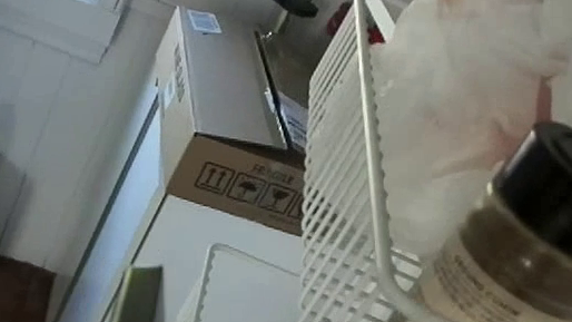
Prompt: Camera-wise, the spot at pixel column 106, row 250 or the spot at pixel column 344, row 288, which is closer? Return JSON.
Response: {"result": "spot at pixel column 344, row 288"}

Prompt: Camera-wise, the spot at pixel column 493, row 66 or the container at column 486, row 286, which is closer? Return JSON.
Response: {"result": "container at column 486, row 286"}

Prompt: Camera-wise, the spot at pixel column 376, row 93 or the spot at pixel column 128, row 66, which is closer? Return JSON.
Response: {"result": "spot at pixel column 376, row 93"}

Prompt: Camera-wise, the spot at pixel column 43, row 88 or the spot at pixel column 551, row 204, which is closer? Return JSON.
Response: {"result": "spot at pixel column 551, row 204"}

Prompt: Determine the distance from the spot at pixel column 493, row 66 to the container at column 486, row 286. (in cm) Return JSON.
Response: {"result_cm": 12.8}

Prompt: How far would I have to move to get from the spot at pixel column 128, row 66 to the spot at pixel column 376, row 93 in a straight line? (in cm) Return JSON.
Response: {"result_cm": 139.7}

